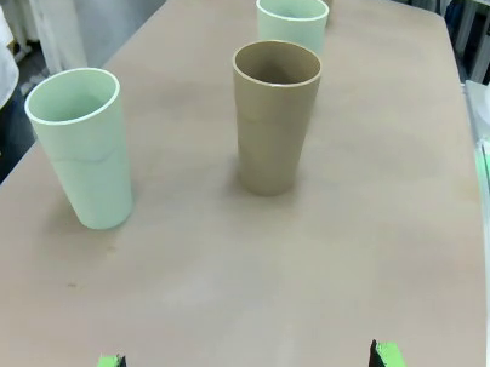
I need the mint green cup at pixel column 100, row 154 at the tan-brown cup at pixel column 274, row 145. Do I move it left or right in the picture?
Right.
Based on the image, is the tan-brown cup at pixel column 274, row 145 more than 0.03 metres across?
Yes.
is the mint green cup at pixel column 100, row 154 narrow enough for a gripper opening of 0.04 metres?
No.
